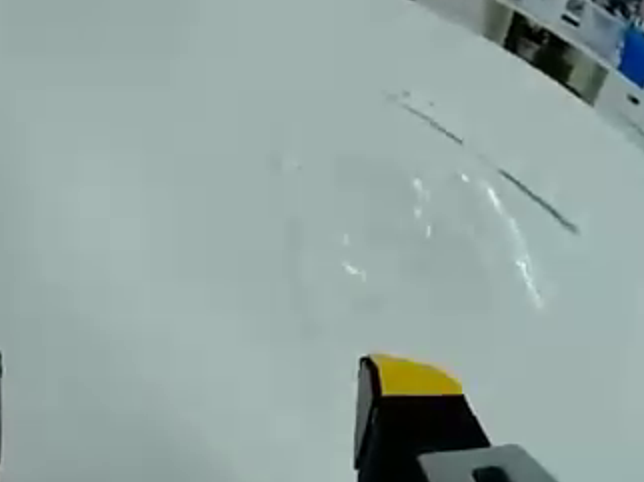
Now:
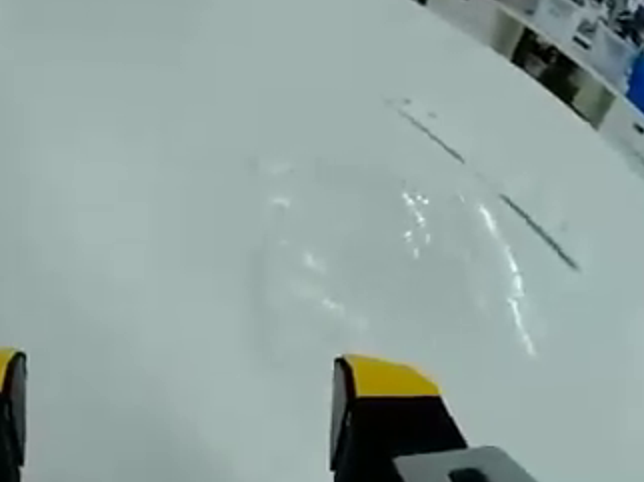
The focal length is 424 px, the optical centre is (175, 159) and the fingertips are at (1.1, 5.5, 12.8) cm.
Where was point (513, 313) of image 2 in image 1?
[522, 275]
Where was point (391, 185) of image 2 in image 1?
[398, 173]
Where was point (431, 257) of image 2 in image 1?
[439, 235]
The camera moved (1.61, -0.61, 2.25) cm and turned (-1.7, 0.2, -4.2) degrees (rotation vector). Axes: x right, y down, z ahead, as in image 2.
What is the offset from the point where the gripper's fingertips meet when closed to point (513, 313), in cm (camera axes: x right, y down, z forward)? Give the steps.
Same point in image 1: (522, 275)
Lens distortion: too large to triangulate
Estimated depth ≈ 22.3 cm
Right of the camera ≈ 24.9 cm
Down from the camera ≈ 11.3 cm
From the fingertips = (right, down, depth) - fingertips = (24.9, 11.3, 22.3) - (1.1, 5.5, 12.8) = (23.8, 5.8, 9.5) cm
Between the fingers? no
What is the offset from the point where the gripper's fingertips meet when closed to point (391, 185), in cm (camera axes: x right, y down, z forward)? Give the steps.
Same point in image 1: (398, 173)
Lens distortion: too large to triangulate
Estimated depth ≈ 31.6 cm
Right of the camera ≈ 17.7 cm
Down from the camera ≈ 2.1 cm
From the fingertips = (right, down, depth) - fingertips = (17.7, 2.1, 31.6) - (1.1, 5.5, 12.8) = (16.6, -3.4, 18.8) cm
Between the fingers? no
